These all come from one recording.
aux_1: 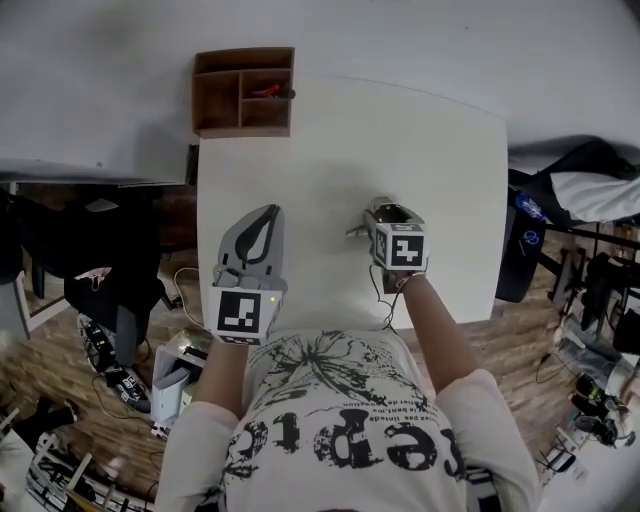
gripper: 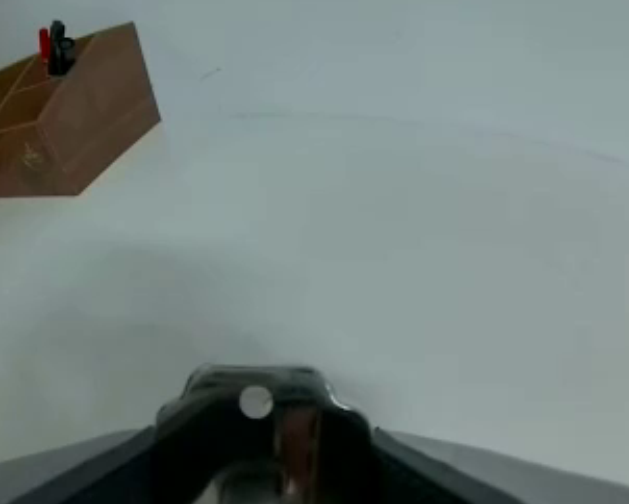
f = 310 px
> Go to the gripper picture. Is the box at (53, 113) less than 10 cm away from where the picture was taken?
No.
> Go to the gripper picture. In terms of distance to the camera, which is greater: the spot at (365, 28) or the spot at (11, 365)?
spot at (365, 28)
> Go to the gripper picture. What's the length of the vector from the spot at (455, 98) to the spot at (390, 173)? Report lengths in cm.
13.2
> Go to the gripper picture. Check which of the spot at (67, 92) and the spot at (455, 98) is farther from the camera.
spot at (455, 98)
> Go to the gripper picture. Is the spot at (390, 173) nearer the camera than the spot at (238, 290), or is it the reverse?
spot at (238, 290)
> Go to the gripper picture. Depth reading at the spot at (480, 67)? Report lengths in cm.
27.8
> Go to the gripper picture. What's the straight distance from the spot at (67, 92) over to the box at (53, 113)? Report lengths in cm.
2.5
